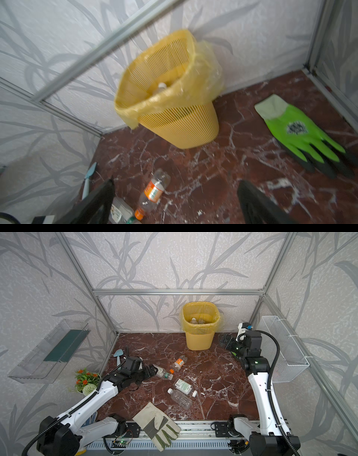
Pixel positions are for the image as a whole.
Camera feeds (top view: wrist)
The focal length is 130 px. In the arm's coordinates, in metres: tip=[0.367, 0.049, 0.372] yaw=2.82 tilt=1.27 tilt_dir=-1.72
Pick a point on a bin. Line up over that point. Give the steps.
Bin: pixel (180, 131)
Going straight down, the gripper lands at: (241, 221)
Error right in the picture ≈ -0.086 m
Error up in the picture ≈ 0.194 m
Picture right, in the arm's axes = (cos(yaw), sin(yaw)) = (cos(2.82), sin(2.82)) = (-0.949, 0.316)
Picture up, in the arm's axes = (-sin(yaw), cos(yaw)) = (-0.316, -0.949)
Move = error right × picture right + error up × picture up = -0.086 × (-0.949, 0.316) + 0.194 × (-0.316, -0.949) = (0.020, -0.211) m
Target = tip + move = (0.367, 0.049) + (0.020, -0.211) = (0.387, -0.162) m
Distance to move = √(0.020² + (-0.211)²) = 0.212 m
Lined up before moving (within 0.02 m)? 0.212 ≥ 0.02, so no
